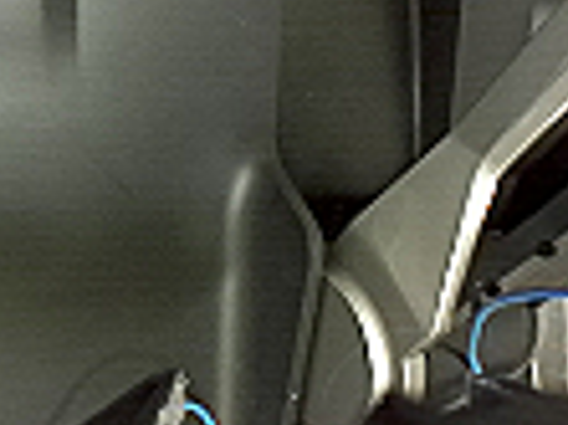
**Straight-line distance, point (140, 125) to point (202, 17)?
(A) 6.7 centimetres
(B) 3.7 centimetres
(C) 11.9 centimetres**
A

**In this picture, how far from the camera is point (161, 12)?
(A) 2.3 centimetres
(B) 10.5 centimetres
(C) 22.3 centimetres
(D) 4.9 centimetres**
C

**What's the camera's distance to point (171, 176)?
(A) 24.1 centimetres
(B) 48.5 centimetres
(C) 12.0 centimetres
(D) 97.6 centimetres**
A

